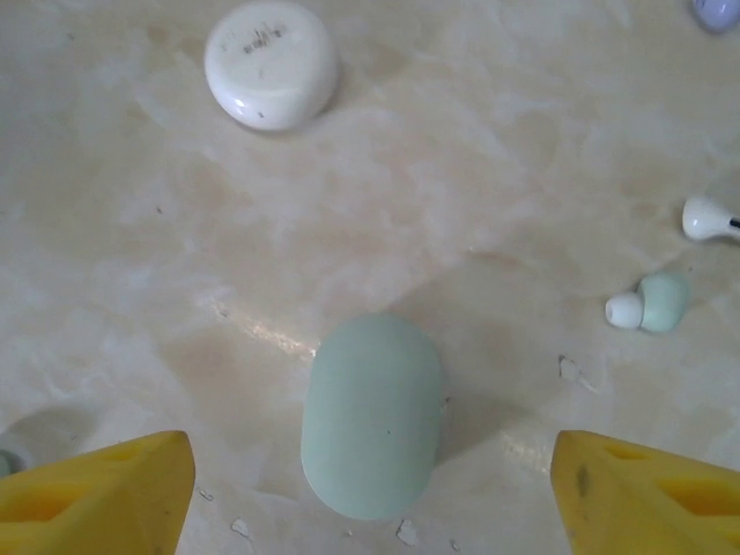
lateral correction for the earbud located at (653, 304): Right
distance from fingertips to the mint case located at (372, 414): 0.064m
